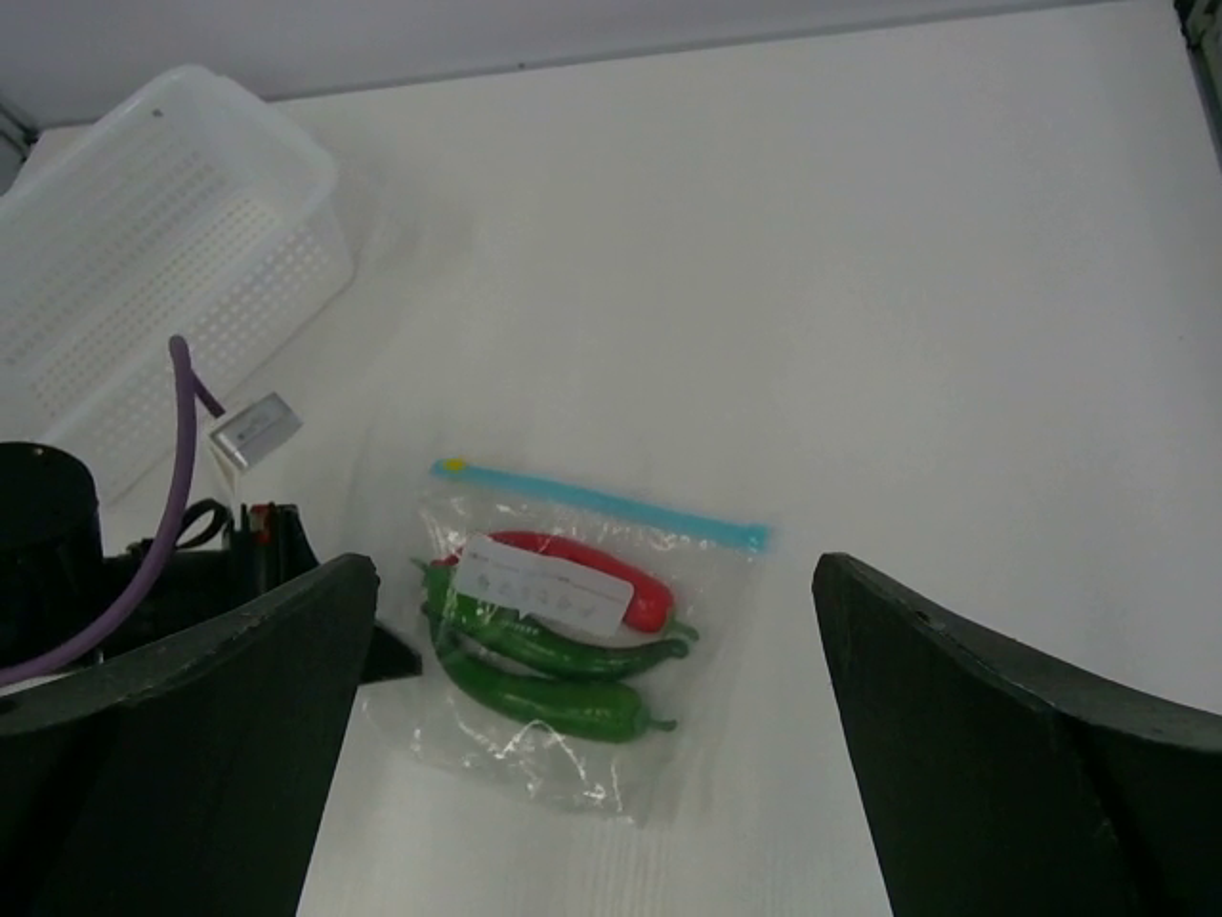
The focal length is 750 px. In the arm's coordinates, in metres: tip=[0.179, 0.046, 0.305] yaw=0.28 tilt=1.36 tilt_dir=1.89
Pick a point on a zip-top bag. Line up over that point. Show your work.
Zip-top bag: pixel (575, 640)
Going straight down, the gripper lands at: (718, 751)
Gap right in the image ~ -0.074 m
Gap up in the image ~ 0.059 m
Image right, in the arm's axes = (cos(yaw), sin(yaw)) = (cos(0.28), sin(0.28)) = (0.961, 0.276)
Image up, in the arm's axes = (-sin(yaw), cos(yaw)) = (-0.276, 0.961)
Move = gap right * image right + gap up * image up = -0.074 * (0.961, 0.276) + 0.059 * (-0.276, 0.961) = (-0.087, 0.036) m
New position = tip + move = (0.179, 0.046) + (-0.087, 0.036) = (0.092, 0.082) m
Length of the move = sqrt((-0.087)**2 + 0.036**2) = 0.094 m
Lined up to begin with (within 0.02 m)? 0.094 >= 0.02, so no
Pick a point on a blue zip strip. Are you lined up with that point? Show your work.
Blue zip strip: pixel (596, 501)
Going straight down, the gripper lands at: (718, 751)
Gap right in the image ~ -0.067 m
Gap up in the image ~ 0.155 m
Image right, in the arm's axes = (cos(yaw), sin(yaw)) = (cos(0.28), sin(0.28)) = (0.961, 0.276)
Image up, in the arm's axes = (-sin(yaw), cos(yaw)) = (-0.276, 0.961)
Move = gap right * image right + gap up * image up = -0.067 * (0.961, 0.276) + 0.155 * (-0.276, 0.961) = (-0.107, 0.130) m
New position = tip + move = (0.179, 0.046) + (-0.107, 0.130) = (0.072, 0.176) m
Length of the move = sqrt((-0.107)**2 + 0.130**2) = 0.168 m
Lined up (within 0.02 m)? 0.168 >= 0.02, so no
